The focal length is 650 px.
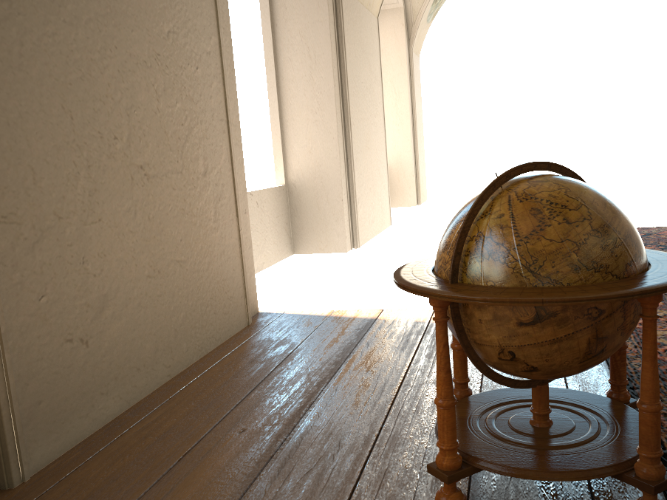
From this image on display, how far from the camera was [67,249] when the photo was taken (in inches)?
149

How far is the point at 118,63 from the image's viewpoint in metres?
4.37

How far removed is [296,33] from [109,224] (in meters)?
6.75

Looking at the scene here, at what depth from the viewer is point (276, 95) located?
10.2 metres

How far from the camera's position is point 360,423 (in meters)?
3.76

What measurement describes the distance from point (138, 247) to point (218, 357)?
1.26m

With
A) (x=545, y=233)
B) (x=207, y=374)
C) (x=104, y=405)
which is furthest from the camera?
(x=207, y=374)

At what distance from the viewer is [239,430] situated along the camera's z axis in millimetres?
3798

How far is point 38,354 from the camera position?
11.6 feet

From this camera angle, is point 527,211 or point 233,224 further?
point 233,224

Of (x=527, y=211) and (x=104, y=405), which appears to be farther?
(x=104, y=405)

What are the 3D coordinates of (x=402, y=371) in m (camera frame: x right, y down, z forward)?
(0.48, 0.86, 4.59)

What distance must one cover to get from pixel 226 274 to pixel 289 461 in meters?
2.74

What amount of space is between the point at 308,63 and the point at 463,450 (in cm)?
827

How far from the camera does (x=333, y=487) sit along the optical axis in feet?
10.0

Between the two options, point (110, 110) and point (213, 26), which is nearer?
point (110, 110)

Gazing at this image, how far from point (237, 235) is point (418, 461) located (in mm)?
3369

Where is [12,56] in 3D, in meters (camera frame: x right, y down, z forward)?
(-1.67, -1.00, 3.44)

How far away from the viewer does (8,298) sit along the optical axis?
334 centimetres

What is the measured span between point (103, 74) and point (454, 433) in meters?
3.10

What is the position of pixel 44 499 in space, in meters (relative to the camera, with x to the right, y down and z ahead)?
(-1.40, 1.21, 3.17)

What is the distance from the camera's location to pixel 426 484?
9.93ft

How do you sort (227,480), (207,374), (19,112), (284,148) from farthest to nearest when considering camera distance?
(284,148), (207,374), (19,112), (227,480)
